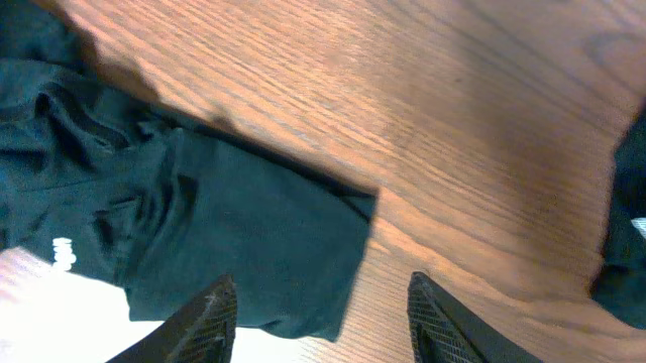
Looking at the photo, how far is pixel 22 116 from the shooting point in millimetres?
258

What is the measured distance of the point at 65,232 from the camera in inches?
10.83

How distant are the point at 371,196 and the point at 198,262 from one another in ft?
0.53

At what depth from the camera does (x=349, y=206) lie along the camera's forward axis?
29.1 centimetres

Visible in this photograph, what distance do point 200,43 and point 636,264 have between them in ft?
1.37

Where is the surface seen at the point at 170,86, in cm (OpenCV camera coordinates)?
(-13.0, -8.2, 28.4)

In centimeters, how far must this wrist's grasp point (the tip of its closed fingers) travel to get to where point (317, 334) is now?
21.8

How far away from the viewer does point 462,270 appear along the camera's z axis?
0.974 feet

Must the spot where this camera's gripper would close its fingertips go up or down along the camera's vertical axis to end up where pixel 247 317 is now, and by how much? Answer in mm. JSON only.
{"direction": "down", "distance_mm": 84}

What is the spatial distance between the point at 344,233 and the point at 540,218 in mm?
183

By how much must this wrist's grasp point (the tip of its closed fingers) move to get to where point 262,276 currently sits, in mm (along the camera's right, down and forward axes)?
(-50, 50, 191)

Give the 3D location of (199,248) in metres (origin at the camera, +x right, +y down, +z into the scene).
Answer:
(-0.104, 0.059, 0.283)

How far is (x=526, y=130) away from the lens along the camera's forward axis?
11.85 inches

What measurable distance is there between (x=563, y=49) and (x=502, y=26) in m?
0.06

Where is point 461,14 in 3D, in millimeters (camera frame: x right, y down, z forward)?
(130, -152, 298)

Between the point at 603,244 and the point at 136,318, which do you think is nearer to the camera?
the point at 136,318

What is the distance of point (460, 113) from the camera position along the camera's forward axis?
11.72 inches

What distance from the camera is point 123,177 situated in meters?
0.28

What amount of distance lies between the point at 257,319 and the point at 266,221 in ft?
0.28

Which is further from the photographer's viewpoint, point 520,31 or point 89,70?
point 520,31

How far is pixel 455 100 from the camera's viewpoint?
0.976ft

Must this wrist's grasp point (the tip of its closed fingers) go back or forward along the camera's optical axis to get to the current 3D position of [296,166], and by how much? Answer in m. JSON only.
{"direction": "forward", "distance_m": 0.194}

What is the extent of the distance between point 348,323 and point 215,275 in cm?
12.5

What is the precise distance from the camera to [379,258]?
29.3cm
